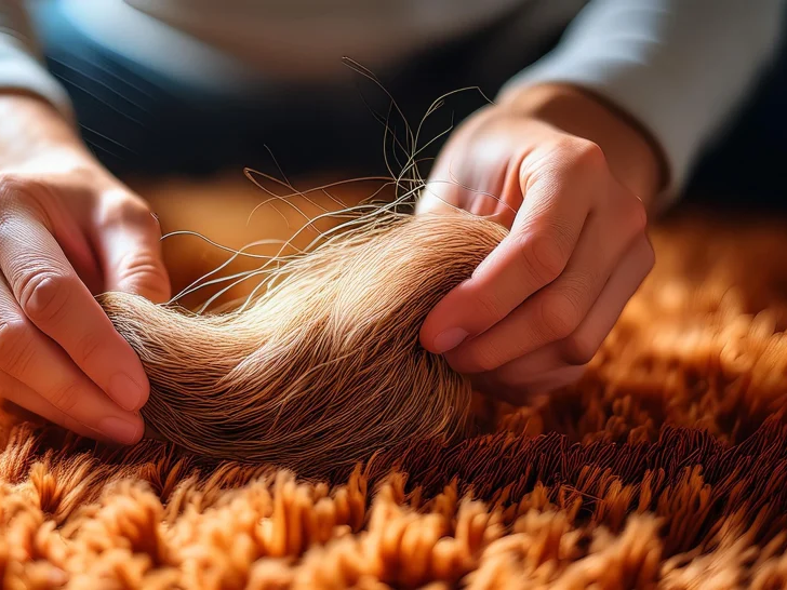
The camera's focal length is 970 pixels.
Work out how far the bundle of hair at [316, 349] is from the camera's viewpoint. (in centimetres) About 34.9 cm.
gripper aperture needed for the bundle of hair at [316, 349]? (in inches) About 2.9 in.
